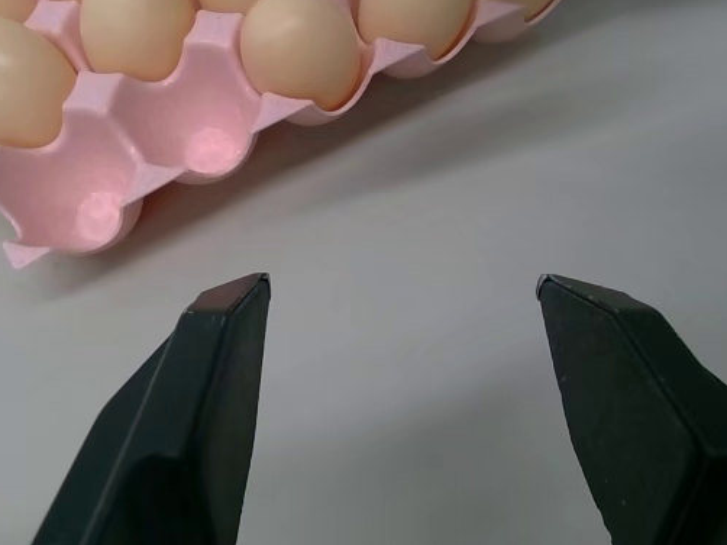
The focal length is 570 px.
Prompt: In this image, is the spot at pixel (233, 192) over 130 millimeters away from the camera? Yes or no?
Response: Yes.

Prompt: How far does the camera sit from the spot at pixel (671, 447)? (in mm)
Response: ~64 millimeters.

Prompt: Has the spot at pixel (701, 428) got more than 40 millimeters of space between it and the camera? Yes or no?
Response: Yes.

Prompt: Say the depth of the spot at pixel (213, 168). (in mm)
Response: ~197 millimeters.

Prompt: From where this photo was taken, how far away is the spot at pixel (228, 541)? (in mm)
Response: ~71 millimeters.

Prompt: how far away is the spot at pixel (346, 202) from the camera in this shot
(in mm)
Response: ~200 millimeters.

Prompt: Q: distance between the spot at pixel (255, 209) and the spot at pixel (213, 168)? (in mm)
Response: ~20 millimeters.

